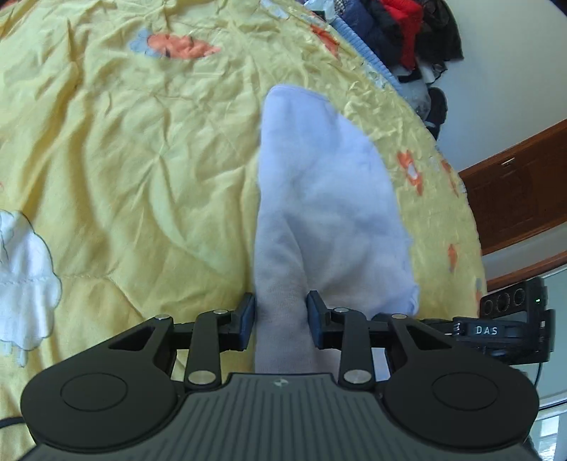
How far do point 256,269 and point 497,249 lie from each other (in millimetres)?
2874

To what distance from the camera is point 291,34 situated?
1.095 ft

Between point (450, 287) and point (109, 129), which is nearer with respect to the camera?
point (109, 129)

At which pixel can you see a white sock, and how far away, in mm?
[319, 184], 210 mm

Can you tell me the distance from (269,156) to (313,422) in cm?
18.1

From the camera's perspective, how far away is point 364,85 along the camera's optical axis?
0.463 meters

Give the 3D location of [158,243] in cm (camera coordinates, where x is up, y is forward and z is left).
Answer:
(-0.3, 13.5, 6.7)

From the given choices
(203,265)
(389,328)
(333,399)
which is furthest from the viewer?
(203,265)

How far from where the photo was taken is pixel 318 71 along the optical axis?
340 mm

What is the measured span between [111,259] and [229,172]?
10.1 cm

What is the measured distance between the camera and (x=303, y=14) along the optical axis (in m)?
0.436

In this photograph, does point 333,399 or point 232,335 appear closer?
point 333,399

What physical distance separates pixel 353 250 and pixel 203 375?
0.501ft

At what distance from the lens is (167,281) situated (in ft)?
0.436

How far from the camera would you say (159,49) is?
6.67 inches

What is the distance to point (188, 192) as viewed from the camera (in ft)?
0.514

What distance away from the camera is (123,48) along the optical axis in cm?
14.6

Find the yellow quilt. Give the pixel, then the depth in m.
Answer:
(124, 159), 0.134 m

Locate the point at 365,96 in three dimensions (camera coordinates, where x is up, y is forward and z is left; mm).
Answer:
(261, 428, -158)
